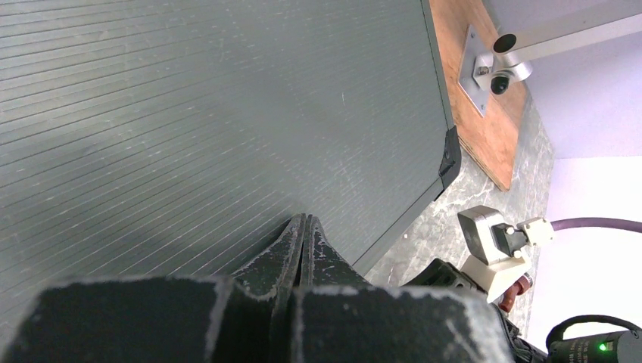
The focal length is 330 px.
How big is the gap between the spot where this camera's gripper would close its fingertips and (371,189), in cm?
6.5

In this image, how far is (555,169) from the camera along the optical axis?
88.7 centimetres

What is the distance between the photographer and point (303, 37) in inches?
6.53

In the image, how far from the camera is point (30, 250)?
0.10 metres

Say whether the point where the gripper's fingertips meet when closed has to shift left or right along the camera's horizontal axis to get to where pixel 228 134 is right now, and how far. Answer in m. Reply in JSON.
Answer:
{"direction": "left", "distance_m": 0.033}

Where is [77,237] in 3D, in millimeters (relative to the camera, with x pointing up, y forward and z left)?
(-17, 104, 78)

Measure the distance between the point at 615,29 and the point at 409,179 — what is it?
320 mm

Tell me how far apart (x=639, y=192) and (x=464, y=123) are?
1.990 feet

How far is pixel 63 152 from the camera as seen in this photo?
0.10 m

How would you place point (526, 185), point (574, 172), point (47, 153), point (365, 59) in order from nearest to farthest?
1. point (47, 153)
2. point (365, 59)
3. point (526, 185)
4. point (574, 172)

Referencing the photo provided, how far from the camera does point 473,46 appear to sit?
0.47 metres

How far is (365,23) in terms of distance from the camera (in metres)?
0.20

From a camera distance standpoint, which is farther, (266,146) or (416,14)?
(416,14)

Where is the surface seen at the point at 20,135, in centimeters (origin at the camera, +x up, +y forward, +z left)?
(1.5, 9.8, 9.1)

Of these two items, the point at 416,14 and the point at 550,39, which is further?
the point at 550,39

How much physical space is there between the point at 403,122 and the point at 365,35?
63 mm

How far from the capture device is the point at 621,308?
0.68 metres

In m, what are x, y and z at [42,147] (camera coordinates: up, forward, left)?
(0.011, 0.099, 0.085)

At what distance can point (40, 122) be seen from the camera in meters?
0.10

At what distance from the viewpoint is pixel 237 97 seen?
14.1 cm

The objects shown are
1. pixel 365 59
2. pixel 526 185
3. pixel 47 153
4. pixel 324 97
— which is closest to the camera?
pixel 47 153

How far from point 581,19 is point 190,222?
0.46m

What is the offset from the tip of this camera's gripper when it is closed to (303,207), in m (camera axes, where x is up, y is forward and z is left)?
(0.005, 0.014, 0.002)

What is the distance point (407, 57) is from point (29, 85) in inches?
8.12

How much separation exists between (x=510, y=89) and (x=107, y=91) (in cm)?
65.9

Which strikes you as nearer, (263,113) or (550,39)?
(263,113)

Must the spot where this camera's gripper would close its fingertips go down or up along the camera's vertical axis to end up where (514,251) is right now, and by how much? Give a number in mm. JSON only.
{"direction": "down", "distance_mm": 34}
